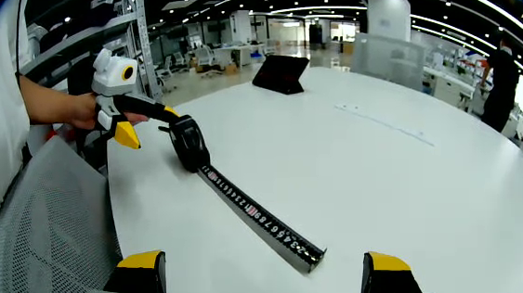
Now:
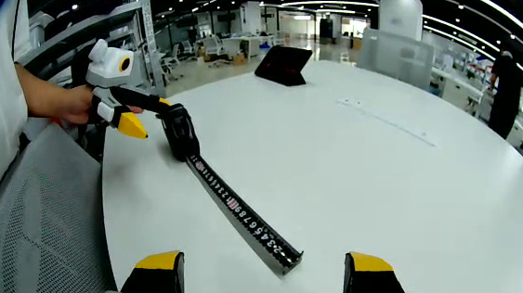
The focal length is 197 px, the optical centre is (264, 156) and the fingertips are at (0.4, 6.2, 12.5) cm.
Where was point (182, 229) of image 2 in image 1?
[197, 237]
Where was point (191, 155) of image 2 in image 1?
[203, 165]
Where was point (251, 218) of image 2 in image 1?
[272, 223]
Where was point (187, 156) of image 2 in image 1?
[198, 167]
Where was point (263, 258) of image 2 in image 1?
[287, 258]
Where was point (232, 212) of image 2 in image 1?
[252, 219]
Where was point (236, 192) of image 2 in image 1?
[254, 199]
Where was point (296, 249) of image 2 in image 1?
[319, 247]
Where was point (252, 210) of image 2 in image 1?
[272, 216]
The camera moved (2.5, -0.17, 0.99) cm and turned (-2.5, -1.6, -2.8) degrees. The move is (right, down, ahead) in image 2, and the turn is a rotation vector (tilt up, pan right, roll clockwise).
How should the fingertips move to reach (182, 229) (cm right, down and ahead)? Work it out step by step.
In image 1: (197, 237)
Lens distortion: too large to triangulate
Estimated depth ≈ 20.8 cm
Right of the camera ≈ -9.7 cm
Down from the camera ≈ 8.6 cm
Offset = (right, down, depth) − fingertips = (-9.7, 8.6, 20.8) − (0.4, 6.2, 12.5) = (-10.1, 2.4, 8.3) cm
Is that point where the fingertips would close? no
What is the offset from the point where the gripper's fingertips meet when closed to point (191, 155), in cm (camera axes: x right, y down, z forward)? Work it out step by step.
In image 1: (203, 165)
Lens distortion: small
Without the rotation = (203, 165) rotated by (2.5, 1.6, 2.8) degrees = (209, 154)
Parallax in x = 209 − 191 = 18 px
Pixels from centre = 209 − 264 = -55 px
Depth = (focal length × move right − pixels from centre × move ahead) ÷ parallax = (197 × 2.5 − (-55) × 0.99) ÷ 18 = (492.5 − (-54.45)) ÷ 18 = 546.95 ÷ 18 = 30.4 cm
Right of the camera ≈ -11.7 cm
Down from the camera ≈ -0.2 cm
Offset = (right, down, depth) − fingertips = (-11.7, -0.2, 30.4) − (0.4, 6.2, 12.5) = (-12.1, -6.4, 17.9) cm
Is that point where the fingertips would close? no
